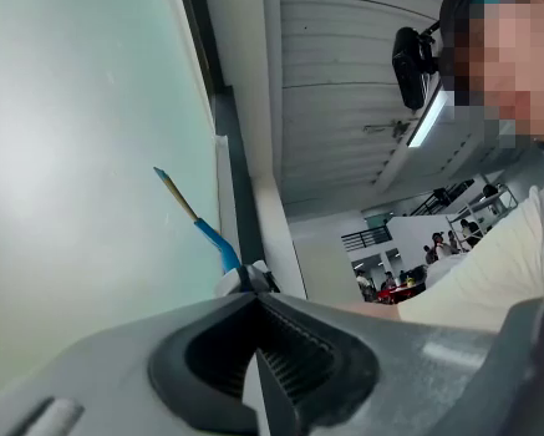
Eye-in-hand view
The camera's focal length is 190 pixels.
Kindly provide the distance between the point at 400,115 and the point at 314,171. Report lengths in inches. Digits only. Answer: 51.0
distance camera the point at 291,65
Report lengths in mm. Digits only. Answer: 1194
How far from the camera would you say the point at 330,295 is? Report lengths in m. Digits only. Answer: 1.384
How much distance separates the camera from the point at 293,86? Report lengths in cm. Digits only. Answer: 135.9
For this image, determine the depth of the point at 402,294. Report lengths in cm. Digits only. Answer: 369.0
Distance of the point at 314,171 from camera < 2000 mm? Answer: No.
